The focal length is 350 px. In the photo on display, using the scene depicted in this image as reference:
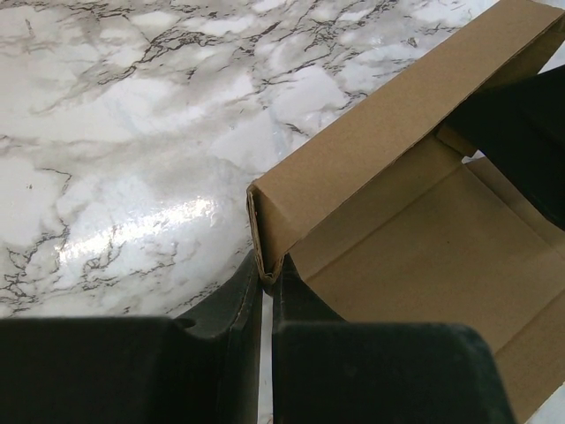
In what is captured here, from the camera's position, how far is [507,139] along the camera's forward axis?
5.95 inches

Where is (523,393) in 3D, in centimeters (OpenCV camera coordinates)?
(11.7, 8.7, 16.8)

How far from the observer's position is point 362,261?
179 millimetres

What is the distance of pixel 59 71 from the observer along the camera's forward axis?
179 millimetres

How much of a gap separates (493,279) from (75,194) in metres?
0.222

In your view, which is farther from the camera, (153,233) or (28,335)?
(153,233)

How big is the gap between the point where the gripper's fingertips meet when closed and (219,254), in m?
0.047

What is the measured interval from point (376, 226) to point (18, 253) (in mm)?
184

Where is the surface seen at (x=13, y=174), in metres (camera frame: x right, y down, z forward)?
(-0.138, -0.021, 0.174)

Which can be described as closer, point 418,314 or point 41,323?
point 41,323

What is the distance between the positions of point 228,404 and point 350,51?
0.647 ft

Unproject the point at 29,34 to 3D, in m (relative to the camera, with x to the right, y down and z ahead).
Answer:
(-0.133, -0.094, 0.178)

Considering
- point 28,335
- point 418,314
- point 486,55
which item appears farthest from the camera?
point 418,314

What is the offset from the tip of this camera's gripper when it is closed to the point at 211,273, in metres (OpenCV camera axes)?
(-0.033, 0.012, 0.036)

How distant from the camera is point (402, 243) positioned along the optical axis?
182 millimetres

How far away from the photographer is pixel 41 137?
0.177 metres

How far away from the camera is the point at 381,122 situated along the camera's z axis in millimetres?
111

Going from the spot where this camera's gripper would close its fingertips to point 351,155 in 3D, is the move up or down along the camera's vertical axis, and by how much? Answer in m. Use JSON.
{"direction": "up", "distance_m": 0.037}

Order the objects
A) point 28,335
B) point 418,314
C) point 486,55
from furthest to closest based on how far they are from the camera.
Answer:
point 418,314, point 486,55, point 28,335

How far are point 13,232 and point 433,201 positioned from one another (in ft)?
0.723

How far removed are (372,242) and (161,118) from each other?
0.429ft

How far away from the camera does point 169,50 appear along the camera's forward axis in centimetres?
18.7

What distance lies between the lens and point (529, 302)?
175 millimetres

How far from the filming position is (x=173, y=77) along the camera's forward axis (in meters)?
0.187

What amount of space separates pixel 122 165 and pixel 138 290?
66 mm

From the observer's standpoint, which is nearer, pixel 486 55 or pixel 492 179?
pixel 486 55

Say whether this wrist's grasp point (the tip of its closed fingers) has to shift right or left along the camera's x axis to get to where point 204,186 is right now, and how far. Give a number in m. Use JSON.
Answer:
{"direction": "left", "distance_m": 0.037}
